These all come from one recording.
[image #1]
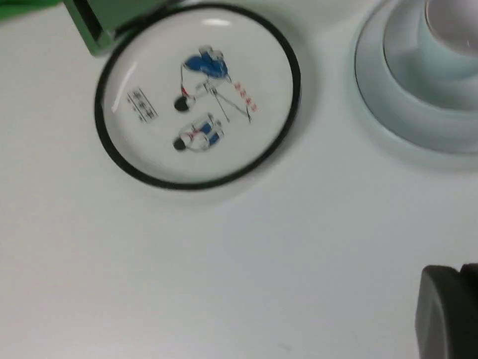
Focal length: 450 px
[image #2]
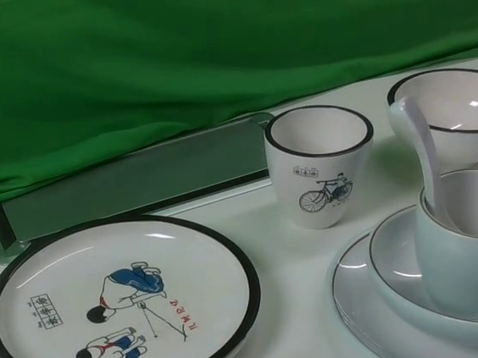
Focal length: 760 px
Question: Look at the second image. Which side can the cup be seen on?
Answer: Right.

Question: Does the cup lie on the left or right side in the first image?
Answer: Right.

